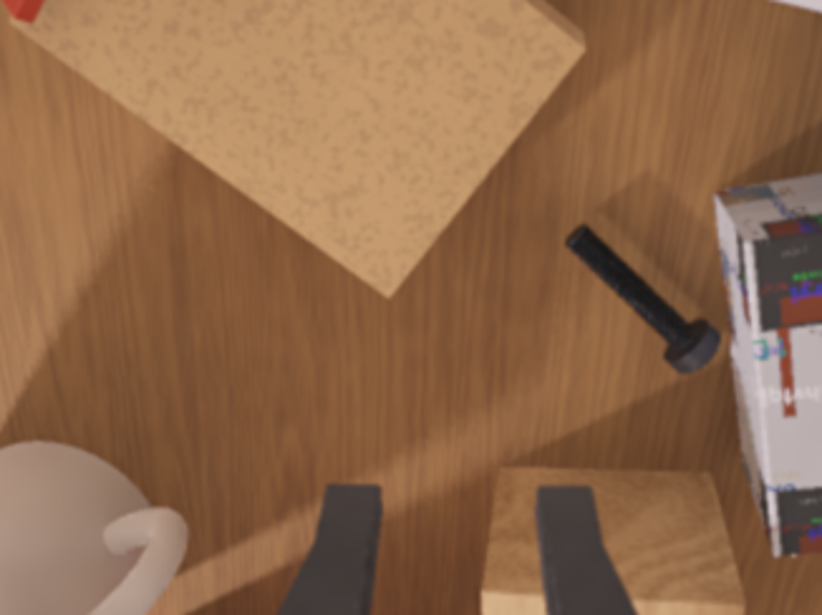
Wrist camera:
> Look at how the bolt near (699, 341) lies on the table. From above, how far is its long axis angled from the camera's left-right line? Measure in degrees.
41 degrees
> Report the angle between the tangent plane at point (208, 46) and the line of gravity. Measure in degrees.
90 degrees
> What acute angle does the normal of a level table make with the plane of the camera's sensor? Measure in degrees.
64 degrees
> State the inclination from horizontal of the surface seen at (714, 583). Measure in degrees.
90 degrees
